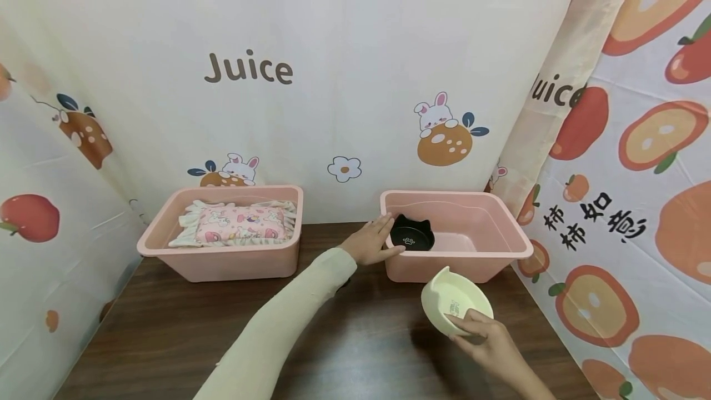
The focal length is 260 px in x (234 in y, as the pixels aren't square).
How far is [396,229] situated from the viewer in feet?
2.501

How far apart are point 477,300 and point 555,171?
338 mm

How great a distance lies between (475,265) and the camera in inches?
23.39

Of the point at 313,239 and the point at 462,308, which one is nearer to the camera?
the point at 462,308

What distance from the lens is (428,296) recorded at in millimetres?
460

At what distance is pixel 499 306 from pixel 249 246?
0.608 m

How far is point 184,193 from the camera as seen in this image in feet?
2.082

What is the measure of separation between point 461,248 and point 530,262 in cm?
17.2

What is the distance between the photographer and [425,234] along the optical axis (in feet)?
2.325

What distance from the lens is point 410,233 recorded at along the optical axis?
2.426 feet

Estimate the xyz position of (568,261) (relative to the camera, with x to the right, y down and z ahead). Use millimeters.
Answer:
(434, 138, 525)

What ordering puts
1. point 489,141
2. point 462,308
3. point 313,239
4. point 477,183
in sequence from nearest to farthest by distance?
1. point 462,308
2. point 489,141
3. point 477,183
4. point 313,239

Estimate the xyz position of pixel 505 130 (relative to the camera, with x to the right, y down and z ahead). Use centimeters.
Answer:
(35.7, -18.5, 61.5)

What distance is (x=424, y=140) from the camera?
628mm

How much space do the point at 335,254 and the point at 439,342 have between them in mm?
342

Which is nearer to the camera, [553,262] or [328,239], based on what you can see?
[553,262]

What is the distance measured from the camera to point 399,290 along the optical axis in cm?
63.8

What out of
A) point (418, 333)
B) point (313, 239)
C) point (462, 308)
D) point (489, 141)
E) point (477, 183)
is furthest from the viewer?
point (313, 239)

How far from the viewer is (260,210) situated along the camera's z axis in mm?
639

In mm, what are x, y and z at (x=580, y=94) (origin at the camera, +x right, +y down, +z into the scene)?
(403, -212, 463)

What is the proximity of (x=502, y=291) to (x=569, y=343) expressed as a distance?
16.2 cm

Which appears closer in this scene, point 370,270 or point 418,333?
point 418,333

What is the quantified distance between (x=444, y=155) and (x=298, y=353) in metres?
0.600
